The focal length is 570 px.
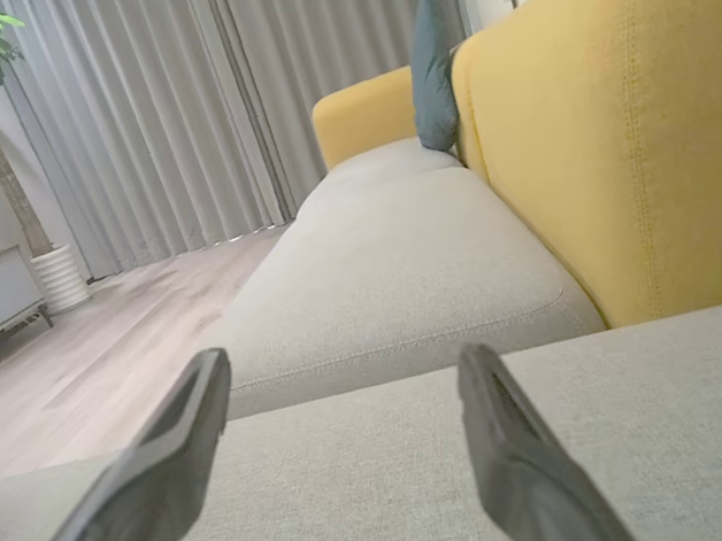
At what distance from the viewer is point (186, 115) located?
12.333 feet

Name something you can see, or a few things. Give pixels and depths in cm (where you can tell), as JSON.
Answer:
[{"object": "floor", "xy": [118, 353]}, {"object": "white ribbed pot", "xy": [59, 277], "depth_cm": 330.2}]

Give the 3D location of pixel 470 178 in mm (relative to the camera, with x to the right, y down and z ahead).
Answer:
(263, -220, 1406)

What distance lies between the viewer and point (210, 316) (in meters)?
2.259

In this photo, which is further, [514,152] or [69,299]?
[69,299]

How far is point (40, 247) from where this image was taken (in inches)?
133.53

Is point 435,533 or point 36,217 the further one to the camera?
point 36,217

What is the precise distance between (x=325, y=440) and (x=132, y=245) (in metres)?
3.976

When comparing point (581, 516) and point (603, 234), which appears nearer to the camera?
point (581, 516)

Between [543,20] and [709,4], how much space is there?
0.264 m

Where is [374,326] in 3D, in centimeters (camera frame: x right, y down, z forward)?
(1.5, 6.9, 68.4)

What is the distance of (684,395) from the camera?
0.340 meters

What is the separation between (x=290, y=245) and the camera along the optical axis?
4.109 feet

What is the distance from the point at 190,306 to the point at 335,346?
6.517 feet

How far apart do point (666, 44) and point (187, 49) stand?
3630 millimetres

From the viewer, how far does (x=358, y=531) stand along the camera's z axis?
0.997 ft

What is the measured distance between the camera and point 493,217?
98.6 centimetres

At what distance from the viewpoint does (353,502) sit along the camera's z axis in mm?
329
